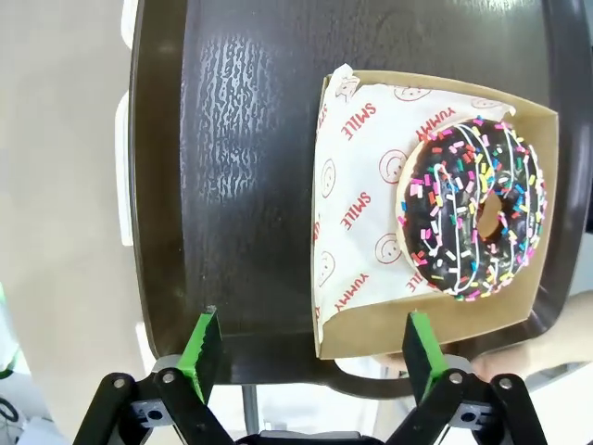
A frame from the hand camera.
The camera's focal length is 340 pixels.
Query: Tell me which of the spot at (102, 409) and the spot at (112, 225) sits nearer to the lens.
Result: spot at (102, 409)
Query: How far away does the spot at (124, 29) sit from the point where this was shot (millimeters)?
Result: 283
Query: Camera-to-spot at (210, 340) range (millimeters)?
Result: 129
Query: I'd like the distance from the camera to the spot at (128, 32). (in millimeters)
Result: 285
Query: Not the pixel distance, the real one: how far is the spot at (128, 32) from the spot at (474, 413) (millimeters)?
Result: 412
